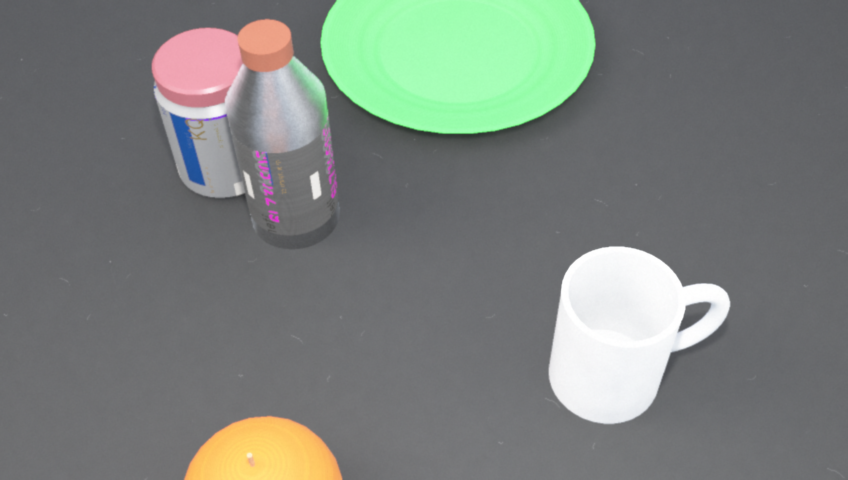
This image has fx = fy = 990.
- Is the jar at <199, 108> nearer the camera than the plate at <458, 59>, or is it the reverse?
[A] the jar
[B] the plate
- A
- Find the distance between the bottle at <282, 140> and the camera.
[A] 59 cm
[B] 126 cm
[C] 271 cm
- A
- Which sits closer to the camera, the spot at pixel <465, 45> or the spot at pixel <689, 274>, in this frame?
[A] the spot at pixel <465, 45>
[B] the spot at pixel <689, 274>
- B
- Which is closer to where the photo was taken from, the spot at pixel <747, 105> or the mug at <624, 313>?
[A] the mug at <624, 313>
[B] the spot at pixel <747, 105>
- A
